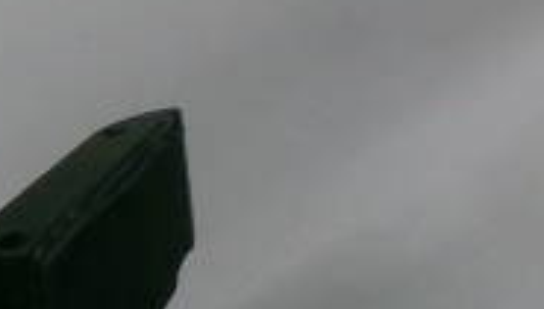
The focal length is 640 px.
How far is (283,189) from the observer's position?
0.502 ft

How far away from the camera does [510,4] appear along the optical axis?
17.7 centimetres

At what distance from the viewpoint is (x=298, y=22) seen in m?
0.181

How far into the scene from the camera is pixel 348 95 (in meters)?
0.166

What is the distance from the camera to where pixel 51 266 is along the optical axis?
6.7 cm

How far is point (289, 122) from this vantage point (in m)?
0.163

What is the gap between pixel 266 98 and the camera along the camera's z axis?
0.168 metres

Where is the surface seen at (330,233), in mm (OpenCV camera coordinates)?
(14, 18, 146)

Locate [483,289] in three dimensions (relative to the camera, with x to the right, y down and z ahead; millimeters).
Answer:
(46, 29, 134)

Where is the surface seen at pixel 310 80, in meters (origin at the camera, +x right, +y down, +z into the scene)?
(0.011, -0.019, 0.169)

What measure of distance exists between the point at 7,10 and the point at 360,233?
12.1 cm

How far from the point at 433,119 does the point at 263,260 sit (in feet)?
0.180

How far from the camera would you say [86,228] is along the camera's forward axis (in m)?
0.073

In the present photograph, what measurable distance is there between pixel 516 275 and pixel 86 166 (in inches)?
3.75

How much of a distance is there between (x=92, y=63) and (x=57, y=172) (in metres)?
0.105

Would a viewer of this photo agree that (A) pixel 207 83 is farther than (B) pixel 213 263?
Yes

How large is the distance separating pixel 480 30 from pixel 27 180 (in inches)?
4.80

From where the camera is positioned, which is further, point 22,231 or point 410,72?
point 410,72

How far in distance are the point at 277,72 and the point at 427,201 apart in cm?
5.4

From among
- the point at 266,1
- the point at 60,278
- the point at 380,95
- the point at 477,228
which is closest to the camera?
the point at 60,278

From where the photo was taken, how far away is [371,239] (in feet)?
0.471

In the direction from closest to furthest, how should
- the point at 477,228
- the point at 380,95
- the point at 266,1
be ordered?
the point at 477,228 → the point at 380,95 → the point at 266,1
